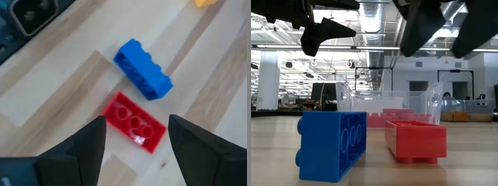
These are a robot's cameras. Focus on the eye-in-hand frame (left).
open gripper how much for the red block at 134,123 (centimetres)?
3 centimetres

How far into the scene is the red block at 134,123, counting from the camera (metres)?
0.17 metres

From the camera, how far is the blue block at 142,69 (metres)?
0.16 metres

